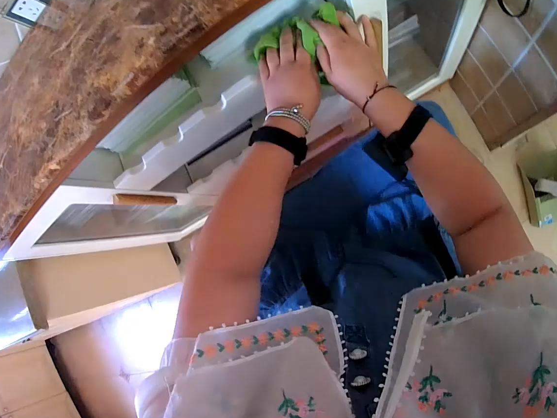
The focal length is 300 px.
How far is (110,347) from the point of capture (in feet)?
4.855

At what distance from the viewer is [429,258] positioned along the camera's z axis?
0.457 metres

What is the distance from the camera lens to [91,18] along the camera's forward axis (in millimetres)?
306

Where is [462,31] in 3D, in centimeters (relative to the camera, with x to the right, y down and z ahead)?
(48.6, -43.0, 55.3)

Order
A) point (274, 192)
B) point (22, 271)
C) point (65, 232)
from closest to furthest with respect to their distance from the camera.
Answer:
point (274, 192) → point (22, 271) → point (65, 232)

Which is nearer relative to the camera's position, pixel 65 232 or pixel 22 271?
pixel 22 271

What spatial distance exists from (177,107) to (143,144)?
10.6 centimetres

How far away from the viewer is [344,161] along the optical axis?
734 millimetres

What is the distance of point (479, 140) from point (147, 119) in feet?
3.632

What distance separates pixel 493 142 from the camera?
0.852 meters

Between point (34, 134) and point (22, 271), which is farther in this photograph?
point (22, 271)

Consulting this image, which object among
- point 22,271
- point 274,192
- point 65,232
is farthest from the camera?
point 65,232

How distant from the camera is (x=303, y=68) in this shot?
368 mm

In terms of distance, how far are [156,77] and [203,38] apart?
0.071 metres

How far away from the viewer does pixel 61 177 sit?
1.185 ft

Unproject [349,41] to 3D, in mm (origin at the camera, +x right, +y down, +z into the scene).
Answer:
(100, -213, 339)

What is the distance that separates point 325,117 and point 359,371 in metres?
0.684

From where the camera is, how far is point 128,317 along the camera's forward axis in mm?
1475

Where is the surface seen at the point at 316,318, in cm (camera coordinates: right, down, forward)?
(4.1, 11.2, 29.4)

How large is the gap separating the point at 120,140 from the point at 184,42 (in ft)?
1.086

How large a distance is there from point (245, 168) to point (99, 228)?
0.730 meters

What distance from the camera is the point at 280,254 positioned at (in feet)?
2.056
